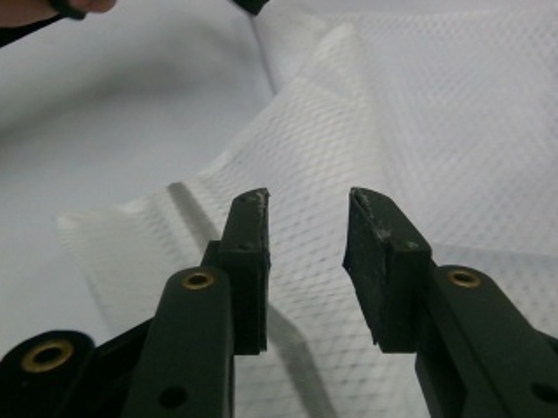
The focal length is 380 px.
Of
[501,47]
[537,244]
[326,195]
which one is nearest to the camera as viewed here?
[537,244]

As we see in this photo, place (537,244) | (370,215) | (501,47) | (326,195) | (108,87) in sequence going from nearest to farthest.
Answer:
1. (370,215)
2. (537,244)
3. (326,195)
4. (501,47)
5. (108,87)

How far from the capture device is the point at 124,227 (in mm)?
250

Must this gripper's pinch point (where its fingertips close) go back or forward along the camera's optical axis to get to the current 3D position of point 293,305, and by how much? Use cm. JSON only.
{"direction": "forward", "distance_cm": 8.0}

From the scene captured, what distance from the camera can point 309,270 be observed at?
20.1 centimetres

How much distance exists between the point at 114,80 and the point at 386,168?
26.5 centimetres

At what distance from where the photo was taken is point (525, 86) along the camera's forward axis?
23.9cm

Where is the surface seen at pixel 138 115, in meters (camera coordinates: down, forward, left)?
(-0.076, 0.312, 0.115)

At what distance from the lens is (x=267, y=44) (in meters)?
0.32

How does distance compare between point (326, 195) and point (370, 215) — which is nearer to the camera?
point (370, 215)

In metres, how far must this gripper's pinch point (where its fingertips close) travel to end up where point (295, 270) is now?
0.09

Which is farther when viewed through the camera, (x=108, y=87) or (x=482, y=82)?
(x=108, y=87)

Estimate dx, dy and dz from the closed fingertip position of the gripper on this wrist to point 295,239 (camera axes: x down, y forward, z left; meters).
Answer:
(0.011, 0.100, 0.002)

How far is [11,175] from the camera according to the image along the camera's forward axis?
12.12 inches

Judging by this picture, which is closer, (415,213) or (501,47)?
(415,213)

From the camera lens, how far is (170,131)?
0.29m

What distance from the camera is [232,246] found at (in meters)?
0.08

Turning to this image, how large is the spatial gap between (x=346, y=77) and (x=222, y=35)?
13.8 cm

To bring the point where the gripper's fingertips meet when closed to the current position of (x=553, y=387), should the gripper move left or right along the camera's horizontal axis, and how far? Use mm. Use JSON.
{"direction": "right", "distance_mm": 24}

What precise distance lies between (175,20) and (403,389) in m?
0.39

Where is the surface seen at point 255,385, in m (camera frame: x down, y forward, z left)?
(0.082, 0.175, 0.011)

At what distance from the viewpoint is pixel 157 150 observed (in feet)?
0.92

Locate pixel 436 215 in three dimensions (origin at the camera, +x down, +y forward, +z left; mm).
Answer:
(3, 204, -86)

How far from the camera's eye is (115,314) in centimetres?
21.3

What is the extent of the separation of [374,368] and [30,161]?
0.30 m

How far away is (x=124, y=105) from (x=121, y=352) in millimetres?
304

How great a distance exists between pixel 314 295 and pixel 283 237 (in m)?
0.04
